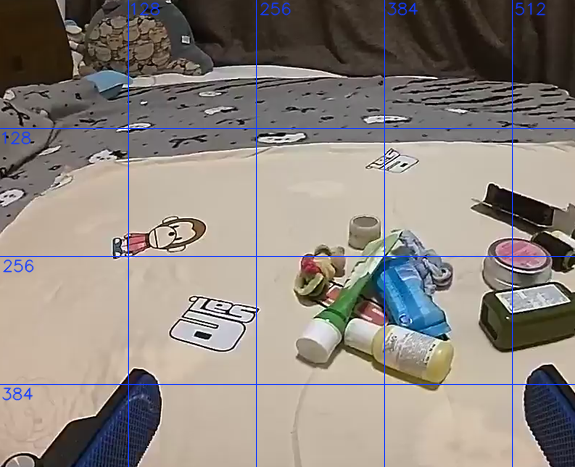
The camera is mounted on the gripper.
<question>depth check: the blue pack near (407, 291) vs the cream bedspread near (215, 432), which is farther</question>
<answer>The blue pack</answer>
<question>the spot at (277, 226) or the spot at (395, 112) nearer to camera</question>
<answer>The spot at (277, 226)</answer>
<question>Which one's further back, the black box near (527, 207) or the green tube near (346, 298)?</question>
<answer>The black box</answer>
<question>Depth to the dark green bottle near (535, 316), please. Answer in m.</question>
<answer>Approximately 0.304 meters</answer>
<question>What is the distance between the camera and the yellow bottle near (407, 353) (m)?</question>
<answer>Approximately 0.295 meters</answer>
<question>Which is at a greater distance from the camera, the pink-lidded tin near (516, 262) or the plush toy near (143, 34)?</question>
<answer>The plush toy</answer>
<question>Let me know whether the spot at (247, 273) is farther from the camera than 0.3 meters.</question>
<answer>Yes</answer>
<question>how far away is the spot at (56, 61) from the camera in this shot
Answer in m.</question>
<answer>Approximately 1.503 meters</answer>
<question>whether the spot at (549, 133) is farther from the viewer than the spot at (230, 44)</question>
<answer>No</answer>
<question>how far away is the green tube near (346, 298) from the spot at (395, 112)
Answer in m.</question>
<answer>Approximately 0.695 meters</answer>
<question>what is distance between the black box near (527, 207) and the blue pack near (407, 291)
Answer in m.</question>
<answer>Approximately 0.231 meters</answer>
